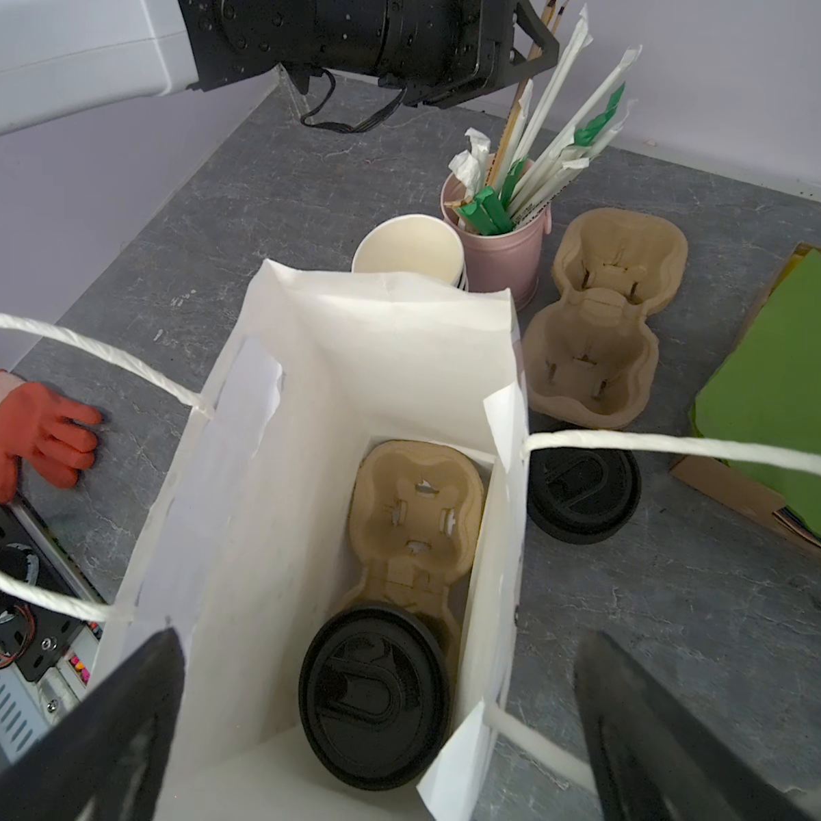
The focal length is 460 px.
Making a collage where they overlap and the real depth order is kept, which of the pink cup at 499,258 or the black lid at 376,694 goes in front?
The black lid.
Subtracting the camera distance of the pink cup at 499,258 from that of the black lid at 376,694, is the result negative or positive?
Negative.
